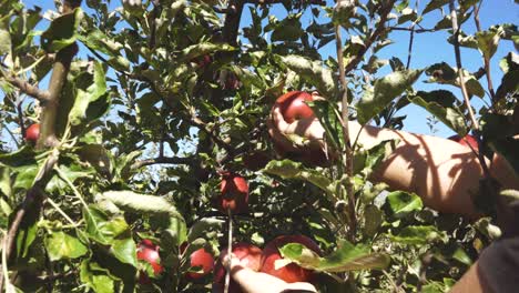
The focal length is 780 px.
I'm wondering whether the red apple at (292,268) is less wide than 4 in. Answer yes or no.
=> yes
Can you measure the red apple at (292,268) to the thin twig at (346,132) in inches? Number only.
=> 9.0
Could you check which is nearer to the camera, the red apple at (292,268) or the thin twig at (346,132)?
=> thin twig
